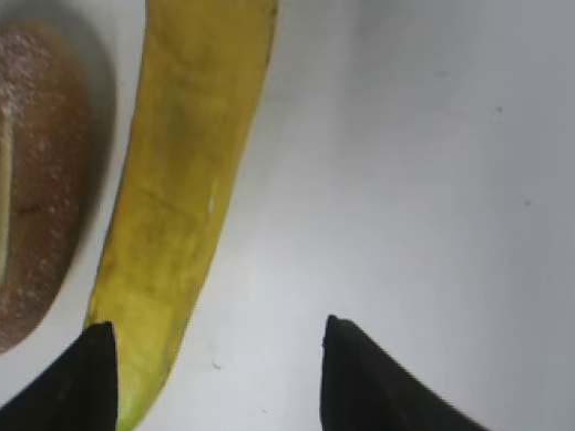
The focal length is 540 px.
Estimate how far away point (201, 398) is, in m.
0.228
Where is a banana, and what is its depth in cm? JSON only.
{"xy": [206, 47], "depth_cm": 15.3}
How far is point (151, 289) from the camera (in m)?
0.181
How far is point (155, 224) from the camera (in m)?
0.176
